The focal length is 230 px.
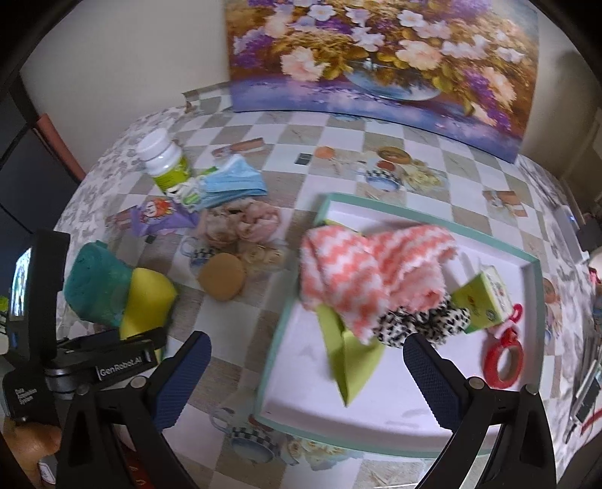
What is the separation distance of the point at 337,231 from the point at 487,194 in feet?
0.894

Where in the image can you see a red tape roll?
(504, 361)

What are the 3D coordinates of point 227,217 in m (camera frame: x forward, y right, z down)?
(0.248, -0.088, -0.054)

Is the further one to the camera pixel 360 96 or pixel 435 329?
pixel 360 96

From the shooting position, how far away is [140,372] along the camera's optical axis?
115mm

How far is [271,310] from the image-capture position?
0.223 m

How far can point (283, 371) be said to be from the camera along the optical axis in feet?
0.641

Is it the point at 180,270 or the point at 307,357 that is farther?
the point at 180,270

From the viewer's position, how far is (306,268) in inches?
7.61

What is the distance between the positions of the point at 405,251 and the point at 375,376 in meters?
0.115

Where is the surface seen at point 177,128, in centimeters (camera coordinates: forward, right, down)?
(41.3, -30.2, -32.3)

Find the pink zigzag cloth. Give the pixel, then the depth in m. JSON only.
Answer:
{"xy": [373, 278], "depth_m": 0.169}

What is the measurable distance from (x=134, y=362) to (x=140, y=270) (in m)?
0.130

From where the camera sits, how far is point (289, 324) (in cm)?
21.1

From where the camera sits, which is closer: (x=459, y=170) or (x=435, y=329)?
(x=435, y=329)

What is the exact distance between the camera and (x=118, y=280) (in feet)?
0.621

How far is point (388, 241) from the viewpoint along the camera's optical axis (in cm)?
20.5

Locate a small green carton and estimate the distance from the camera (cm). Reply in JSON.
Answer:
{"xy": [485, 301], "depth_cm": 14.9}

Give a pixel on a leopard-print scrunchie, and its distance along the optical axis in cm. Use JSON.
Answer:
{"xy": [421, 324], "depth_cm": 17.5}

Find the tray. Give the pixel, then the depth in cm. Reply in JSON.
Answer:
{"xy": [286, 339], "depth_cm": 20.7}

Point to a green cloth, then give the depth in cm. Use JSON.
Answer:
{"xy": [354, 357], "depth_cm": 18.1}

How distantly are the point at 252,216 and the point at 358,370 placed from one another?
182 mm

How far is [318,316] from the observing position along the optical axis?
21.3cm
